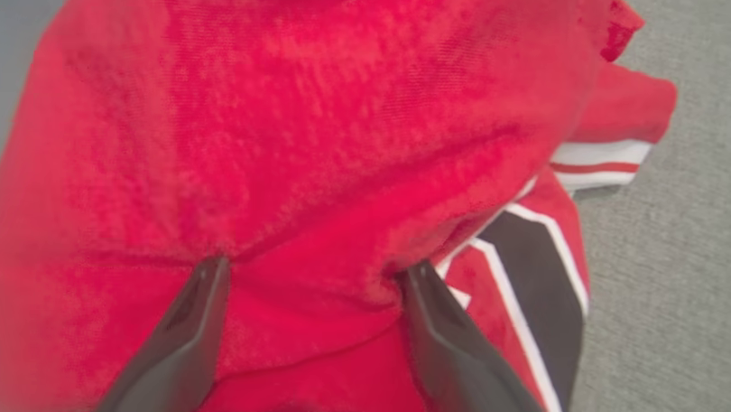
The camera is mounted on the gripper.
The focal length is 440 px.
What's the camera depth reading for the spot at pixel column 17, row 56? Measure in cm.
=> 71.5
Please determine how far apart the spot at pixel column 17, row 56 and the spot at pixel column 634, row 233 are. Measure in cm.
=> 92.6
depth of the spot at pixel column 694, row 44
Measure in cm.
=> 21.8
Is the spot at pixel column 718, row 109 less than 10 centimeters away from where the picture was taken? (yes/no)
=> no
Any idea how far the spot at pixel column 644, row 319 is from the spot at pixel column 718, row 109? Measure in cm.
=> 10.6
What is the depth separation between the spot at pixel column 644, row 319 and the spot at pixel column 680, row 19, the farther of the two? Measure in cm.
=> 8.1
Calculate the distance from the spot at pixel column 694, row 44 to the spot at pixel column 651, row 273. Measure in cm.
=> 12.8
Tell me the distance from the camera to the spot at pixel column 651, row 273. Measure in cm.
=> 15.5
